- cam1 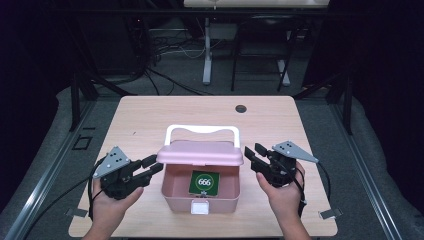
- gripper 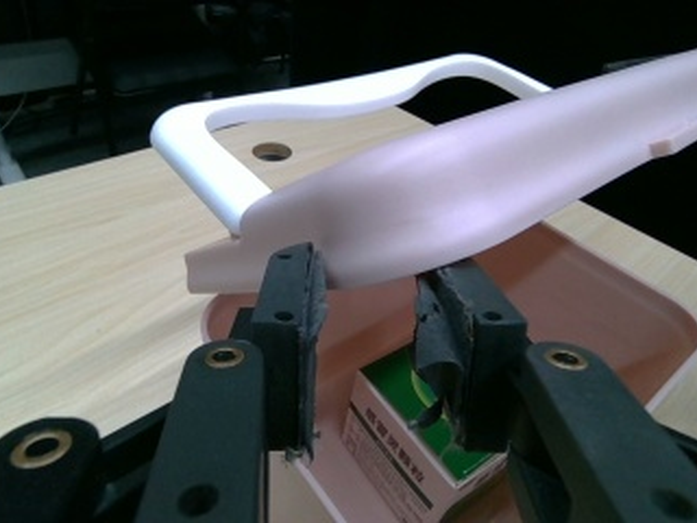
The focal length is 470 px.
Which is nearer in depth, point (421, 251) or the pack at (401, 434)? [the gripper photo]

point (421, 251)

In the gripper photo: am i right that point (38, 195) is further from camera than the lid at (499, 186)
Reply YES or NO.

YES

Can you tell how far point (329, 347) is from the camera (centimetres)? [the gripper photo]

32.2 centimetres

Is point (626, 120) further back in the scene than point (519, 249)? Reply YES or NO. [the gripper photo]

NO

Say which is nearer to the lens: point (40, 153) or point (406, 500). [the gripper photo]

point (406, 500)

